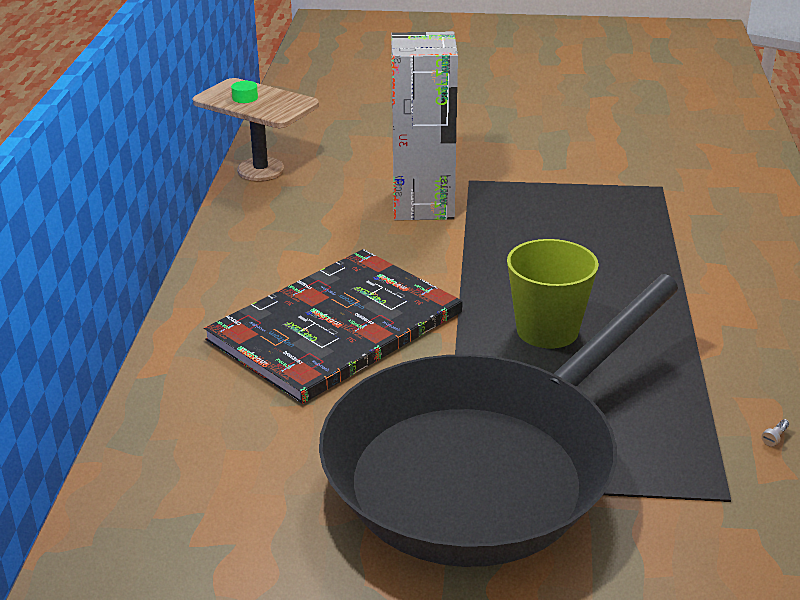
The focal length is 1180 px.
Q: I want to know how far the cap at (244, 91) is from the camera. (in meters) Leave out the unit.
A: 1.40
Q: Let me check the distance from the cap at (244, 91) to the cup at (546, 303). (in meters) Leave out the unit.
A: 0.50
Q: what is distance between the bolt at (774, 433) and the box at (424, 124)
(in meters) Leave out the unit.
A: 0.51
